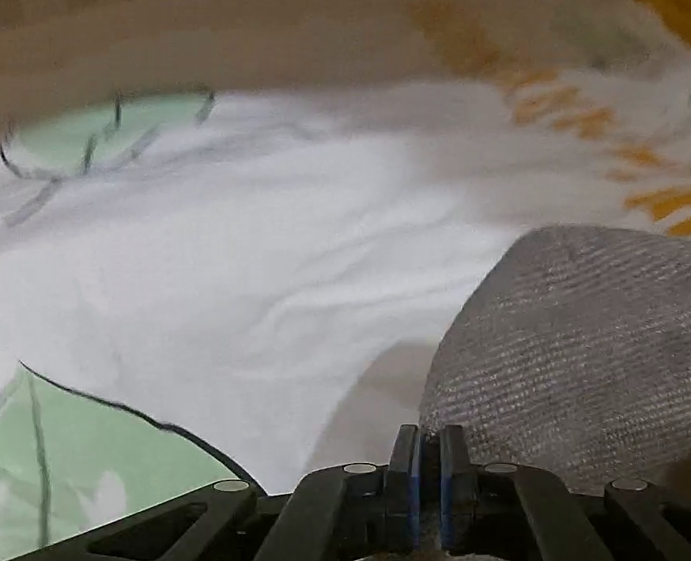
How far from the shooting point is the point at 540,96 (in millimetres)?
541

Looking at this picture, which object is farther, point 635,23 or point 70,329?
point 635,23

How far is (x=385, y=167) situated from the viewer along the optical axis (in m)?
0.399

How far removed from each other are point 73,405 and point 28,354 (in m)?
0.052

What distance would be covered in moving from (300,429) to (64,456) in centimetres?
11.1

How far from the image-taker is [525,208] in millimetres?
363

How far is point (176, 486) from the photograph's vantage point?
219 mm

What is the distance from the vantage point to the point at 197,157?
16.67 inches

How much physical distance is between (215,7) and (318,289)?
61.4cm

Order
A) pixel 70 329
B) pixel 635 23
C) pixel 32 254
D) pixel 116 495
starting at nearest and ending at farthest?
pixel 116 495 → pixel 70 329 → pixel 32 254 → pixel 635 23

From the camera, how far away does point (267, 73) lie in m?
0.582

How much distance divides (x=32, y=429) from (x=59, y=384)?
0.030 m

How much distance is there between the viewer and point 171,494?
21.6 centimetres

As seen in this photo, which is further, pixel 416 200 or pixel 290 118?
pixel 290 118

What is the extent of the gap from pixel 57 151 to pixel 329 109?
0.246 metres

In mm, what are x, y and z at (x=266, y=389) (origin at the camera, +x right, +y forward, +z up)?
(-36, 259, -48)

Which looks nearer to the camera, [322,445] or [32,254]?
[322,445]

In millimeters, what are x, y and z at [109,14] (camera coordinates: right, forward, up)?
(-352, 741, 381)

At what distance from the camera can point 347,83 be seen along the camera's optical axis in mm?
558

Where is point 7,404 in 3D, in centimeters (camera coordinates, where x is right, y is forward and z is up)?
(-17.5, 26.1, -6.0)

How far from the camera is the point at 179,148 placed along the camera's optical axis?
1.435ft

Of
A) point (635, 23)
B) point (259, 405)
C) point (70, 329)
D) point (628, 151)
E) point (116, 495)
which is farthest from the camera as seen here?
point (635, 23)

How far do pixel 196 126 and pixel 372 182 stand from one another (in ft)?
0.580
